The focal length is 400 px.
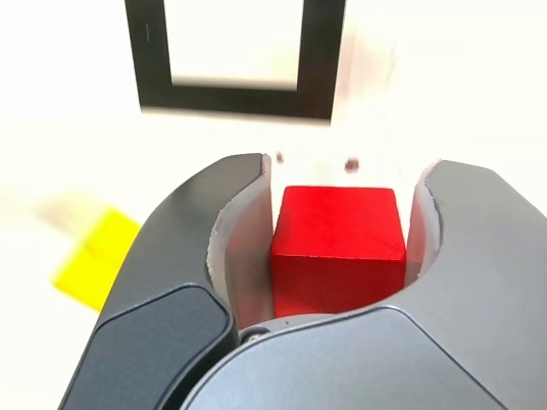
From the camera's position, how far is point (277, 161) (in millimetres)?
214

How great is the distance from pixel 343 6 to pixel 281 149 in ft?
0.244

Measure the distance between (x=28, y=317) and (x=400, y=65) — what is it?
31.7cm

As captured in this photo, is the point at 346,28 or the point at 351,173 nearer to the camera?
the point at 346,28

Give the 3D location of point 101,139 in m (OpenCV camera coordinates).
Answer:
(-0.094, -0.036, 0.214)

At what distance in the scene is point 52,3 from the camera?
0.177 m

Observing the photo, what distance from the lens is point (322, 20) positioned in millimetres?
174

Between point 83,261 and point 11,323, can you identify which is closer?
point 83,261

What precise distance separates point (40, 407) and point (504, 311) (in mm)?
446

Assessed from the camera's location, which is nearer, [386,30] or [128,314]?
[128,314]

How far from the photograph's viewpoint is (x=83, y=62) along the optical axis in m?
0.191

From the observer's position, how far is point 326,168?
215mm

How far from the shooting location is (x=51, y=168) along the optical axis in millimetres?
227

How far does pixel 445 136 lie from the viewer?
7.86 inches

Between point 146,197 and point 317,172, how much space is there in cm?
10.1

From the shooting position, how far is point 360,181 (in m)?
0.218

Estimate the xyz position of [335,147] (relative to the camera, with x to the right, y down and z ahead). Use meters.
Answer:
(0.032, -0.030, 0.207)
